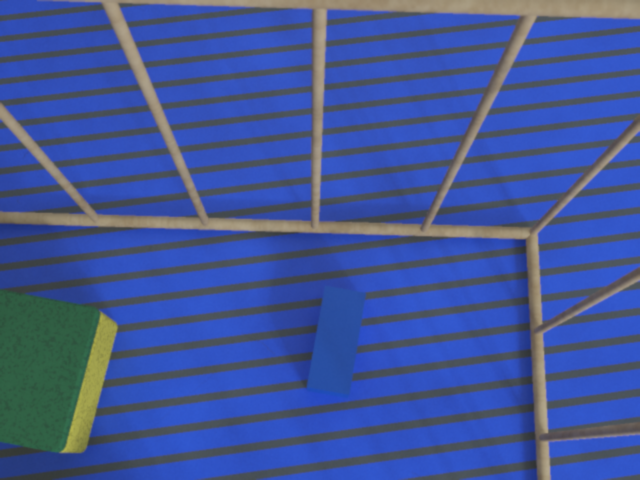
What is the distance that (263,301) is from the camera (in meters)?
0.349

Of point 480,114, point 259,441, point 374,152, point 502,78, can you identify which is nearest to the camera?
point 502,78

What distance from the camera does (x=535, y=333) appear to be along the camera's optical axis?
1.114 feet

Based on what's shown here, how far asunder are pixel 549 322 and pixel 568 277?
0.043 meters

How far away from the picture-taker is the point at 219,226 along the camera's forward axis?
352mm

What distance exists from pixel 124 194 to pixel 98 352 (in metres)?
0.080

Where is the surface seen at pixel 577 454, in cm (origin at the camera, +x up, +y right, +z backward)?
(-9.2, 11.1, -33.2)

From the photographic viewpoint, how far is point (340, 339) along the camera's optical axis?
327mm

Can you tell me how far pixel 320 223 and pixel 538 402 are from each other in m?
0.123

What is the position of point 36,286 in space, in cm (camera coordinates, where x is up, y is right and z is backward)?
(-2.1, -12.8, -34.9)

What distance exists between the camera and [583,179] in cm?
28.4

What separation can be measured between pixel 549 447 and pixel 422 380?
61 millimetres

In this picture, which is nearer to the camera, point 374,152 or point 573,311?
point 573,311

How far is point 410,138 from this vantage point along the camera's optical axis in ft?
1.219

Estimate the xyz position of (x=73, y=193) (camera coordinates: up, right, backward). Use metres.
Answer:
(0.019, -0.101, -0.315)

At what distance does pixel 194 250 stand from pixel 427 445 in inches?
5.33

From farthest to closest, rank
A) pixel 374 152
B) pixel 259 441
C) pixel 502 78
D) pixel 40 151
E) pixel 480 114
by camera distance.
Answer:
1. pixel 374 152
2. pixel 259 441
3. pixel 40 151
4. pixel 480 114
5. pixel 502 78

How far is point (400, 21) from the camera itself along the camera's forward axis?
38.9cm

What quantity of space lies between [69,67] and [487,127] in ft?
0.679

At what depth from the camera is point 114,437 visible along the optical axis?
1.087 feet

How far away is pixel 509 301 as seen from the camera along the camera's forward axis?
35.0cm

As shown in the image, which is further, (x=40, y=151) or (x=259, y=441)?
(x=259, y=441)

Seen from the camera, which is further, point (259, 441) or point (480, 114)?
point (259, 441)
